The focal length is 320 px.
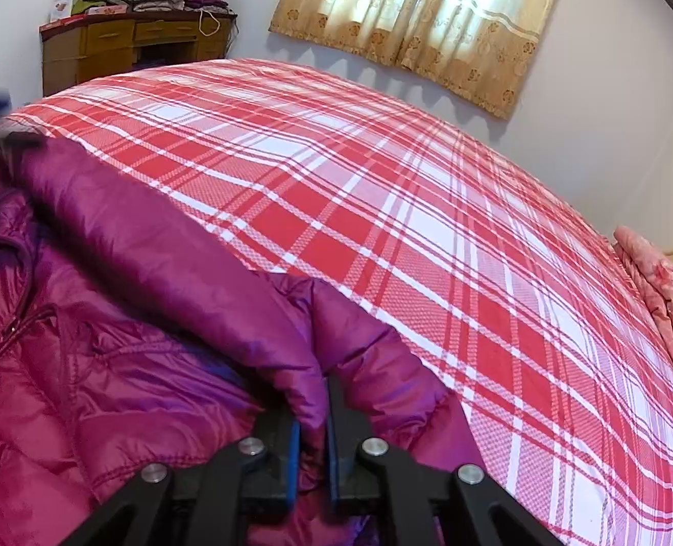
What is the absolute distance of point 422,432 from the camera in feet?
0.321

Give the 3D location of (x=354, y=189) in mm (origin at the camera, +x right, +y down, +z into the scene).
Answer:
(16, -72, 263)

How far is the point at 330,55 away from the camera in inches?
61.92

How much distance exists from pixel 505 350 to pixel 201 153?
280 mm

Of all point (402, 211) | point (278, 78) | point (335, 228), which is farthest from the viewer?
point (278, 78)

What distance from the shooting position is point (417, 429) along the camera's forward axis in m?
0.099

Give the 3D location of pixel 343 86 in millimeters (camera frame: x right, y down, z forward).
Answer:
(29, -510, 746)

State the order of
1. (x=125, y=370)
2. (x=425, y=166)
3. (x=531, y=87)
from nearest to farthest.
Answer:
1. (x=125, y=370)
2. (x=425, y=166)
3. (x=531, y=87)

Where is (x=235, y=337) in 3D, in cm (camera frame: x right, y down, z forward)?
(-3.2, 2.0, 9.5)

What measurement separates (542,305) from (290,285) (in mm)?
232

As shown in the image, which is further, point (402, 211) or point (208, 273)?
point (402, 211)

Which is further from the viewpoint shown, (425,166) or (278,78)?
(278,78)

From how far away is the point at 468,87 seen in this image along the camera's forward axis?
1.377 metres

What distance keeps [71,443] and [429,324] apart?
181 millimetres

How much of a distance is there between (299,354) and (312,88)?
65.7cm

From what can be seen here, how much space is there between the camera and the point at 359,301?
0.169 m

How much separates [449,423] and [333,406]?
1.84 inches

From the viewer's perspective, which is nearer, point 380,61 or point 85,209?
point 85,209

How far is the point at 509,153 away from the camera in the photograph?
1.525 metres

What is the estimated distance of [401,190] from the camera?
0.974 ft

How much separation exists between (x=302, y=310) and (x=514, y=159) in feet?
6.194

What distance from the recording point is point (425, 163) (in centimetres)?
40.1

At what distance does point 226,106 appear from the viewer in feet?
1.151
